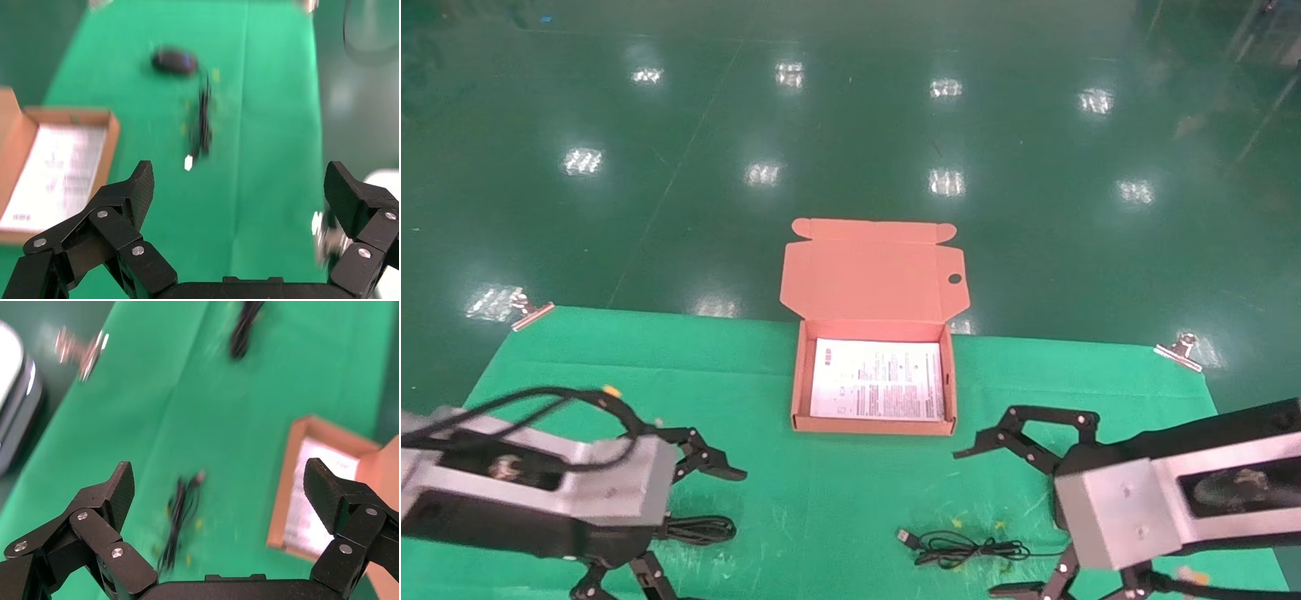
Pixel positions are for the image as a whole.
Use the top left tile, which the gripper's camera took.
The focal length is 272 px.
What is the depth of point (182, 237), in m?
0.421
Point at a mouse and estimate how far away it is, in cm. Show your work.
Pixel: (174, 60)
Opposite edges: (152, 55), (197, 66)
Size in the image = sqrt((197 - 152)^2 + (66 - 55)^2) = 46 px
True size: about 8.9 cm
Distance from the camera = focal length * true size / size in the image = 272 * 8.9 / 46 = 52.6 cm
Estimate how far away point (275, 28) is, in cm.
55.2
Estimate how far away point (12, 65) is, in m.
0.565
